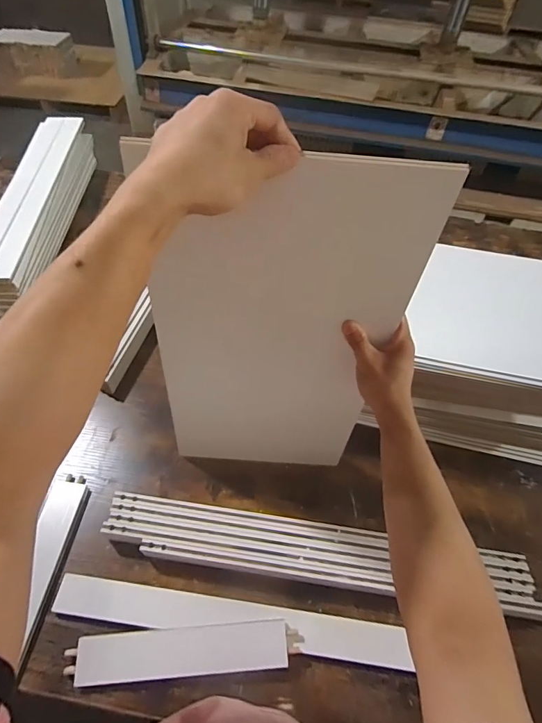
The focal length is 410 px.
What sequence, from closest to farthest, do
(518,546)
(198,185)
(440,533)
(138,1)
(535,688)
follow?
1. (198,185)
2. (440,533)
3. (535,688)
4. (518,546)
5. (138,1)

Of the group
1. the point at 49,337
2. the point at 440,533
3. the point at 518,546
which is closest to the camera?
the point at 49,337

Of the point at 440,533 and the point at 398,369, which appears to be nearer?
the point at 440,533

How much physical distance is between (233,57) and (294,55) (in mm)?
326

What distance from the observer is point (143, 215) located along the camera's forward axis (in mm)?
258

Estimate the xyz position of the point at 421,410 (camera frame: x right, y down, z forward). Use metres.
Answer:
(0.294, 0.095, 0.807)

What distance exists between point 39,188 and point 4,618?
1.058m

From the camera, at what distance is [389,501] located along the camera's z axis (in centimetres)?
45.7

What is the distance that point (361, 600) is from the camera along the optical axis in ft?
2.114

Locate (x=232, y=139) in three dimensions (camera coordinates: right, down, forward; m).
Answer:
(-0.027, -0.157, 0.284)

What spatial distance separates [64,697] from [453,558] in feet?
1.702

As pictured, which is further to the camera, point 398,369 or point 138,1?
point 138,1

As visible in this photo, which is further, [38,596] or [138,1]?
[138,1]

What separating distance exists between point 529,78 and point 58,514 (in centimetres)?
279.3

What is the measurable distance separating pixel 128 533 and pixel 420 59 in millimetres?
2587

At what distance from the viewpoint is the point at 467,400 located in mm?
793

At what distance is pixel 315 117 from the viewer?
7.264 feet

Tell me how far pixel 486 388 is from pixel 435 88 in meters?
2.044

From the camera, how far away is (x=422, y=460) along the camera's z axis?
1.497ft

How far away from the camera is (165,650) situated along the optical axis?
577 mm

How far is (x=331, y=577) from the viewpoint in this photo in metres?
0.612

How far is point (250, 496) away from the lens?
0.727 m

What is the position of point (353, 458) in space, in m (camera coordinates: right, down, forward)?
(0.156, 0.185, 0.783)
